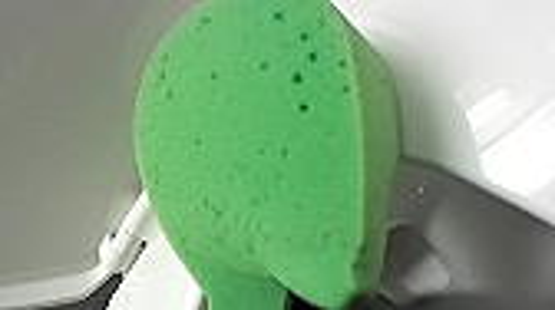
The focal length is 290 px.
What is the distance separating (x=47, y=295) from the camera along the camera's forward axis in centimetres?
23.2

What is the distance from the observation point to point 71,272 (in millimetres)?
246

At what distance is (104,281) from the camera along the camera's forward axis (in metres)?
0.247

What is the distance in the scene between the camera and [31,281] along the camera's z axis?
234 millimetres
